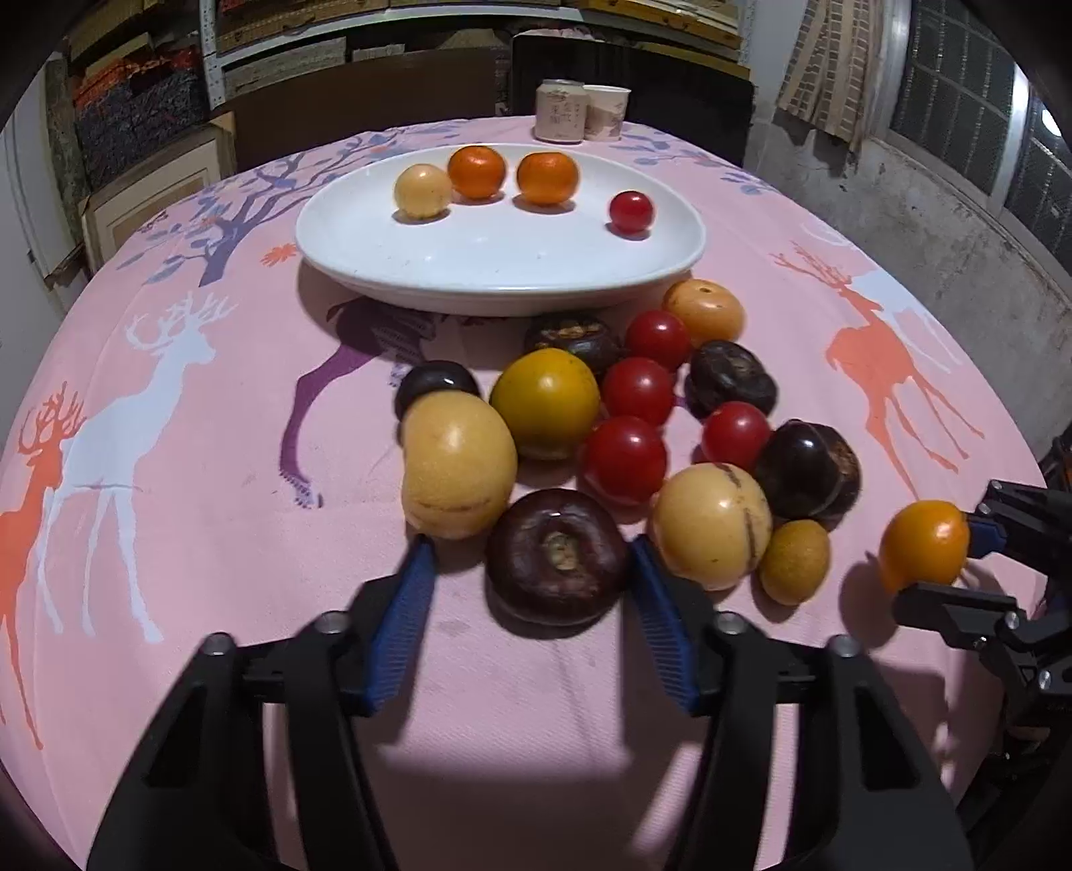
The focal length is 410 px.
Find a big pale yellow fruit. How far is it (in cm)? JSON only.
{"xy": [459, 466], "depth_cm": 10.5}
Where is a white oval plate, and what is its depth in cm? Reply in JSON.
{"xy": [496, 269], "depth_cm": 21.1}
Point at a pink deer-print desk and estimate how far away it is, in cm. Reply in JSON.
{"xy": [202, 470], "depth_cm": 13.3}
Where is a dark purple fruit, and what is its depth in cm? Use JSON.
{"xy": [557, 557], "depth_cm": 10.7}
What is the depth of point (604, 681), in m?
0.10
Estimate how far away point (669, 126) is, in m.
1.09
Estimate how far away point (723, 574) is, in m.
0.10
